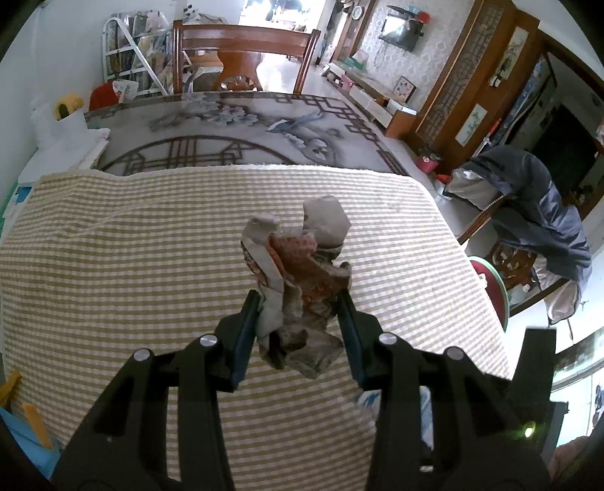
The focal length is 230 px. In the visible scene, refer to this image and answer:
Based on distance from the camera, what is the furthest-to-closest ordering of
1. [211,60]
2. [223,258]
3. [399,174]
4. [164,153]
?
[211,60] → [399,174] → [164,153] → [223,258]

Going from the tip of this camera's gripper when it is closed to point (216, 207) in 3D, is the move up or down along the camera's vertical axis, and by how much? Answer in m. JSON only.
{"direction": "up", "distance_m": 0.072}

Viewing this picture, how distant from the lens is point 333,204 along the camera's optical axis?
0.124m

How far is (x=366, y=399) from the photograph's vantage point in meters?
0.188

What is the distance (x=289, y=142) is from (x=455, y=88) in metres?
2.387

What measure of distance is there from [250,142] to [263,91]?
28.8 centimetres

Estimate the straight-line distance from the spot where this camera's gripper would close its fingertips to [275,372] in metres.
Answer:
0.112

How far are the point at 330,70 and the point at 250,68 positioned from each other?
11.365 feet

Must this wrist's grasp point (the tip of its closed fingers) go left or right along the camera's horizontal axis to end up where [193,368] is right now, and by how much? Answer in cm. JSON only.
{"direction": "left", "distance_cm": 3.3}

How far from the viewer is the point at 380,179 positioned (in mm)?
408

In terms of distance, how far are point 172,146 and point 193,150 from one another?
0.151 feet

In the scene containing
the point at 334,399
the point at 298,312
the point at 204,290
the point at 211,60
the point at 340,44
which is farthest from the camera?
the point at 340,44

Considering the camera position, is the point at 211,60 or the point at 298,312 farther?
the point at 211,60

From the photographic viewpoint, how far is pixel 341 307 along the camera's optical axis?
10.0cm

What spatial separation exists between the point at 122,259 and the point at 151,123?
12.68 inches

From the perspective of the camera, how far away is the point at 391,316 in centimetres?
25.2

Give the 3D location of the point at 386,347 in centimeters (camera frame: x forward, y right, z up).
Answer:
(6.9, 2.9, -3.8)

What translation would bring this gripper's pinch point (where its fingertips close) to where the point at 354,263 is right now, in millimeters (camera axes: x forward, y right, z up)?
(154, 68, 1)

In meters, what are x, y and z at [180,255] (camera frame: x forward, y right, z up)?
(0.233, -0.133, -0.020)

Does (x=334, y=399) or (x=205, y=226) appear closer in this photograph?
(x=334, y=399)

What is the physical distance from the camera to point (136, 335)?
0.558ft

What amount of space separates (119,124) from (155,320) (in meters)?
0.448

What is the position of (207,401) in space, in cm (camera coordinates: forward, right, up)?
(4.7, -2.5, -4.4)

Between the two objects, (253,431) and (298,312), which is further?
(253,431)

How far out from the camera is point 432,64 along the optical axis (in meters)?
1.784

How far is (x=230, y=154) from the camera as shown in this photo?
13.91 inches

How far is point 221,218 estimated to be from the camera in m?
0.274
